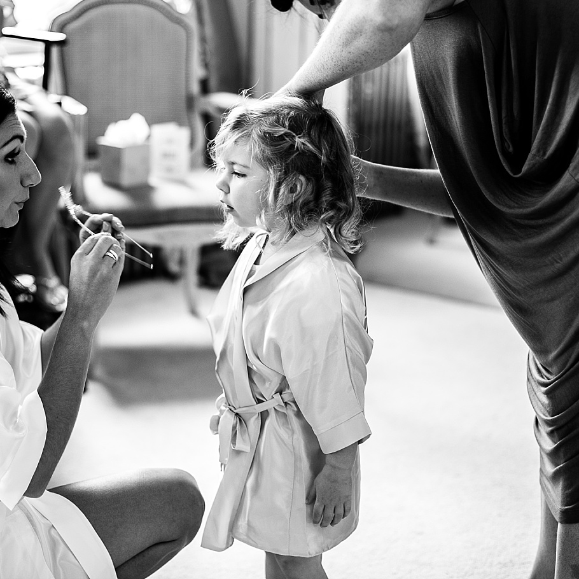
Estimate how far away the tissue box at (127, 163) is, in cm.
313.3
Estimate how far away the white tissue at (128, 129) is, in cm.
315.4
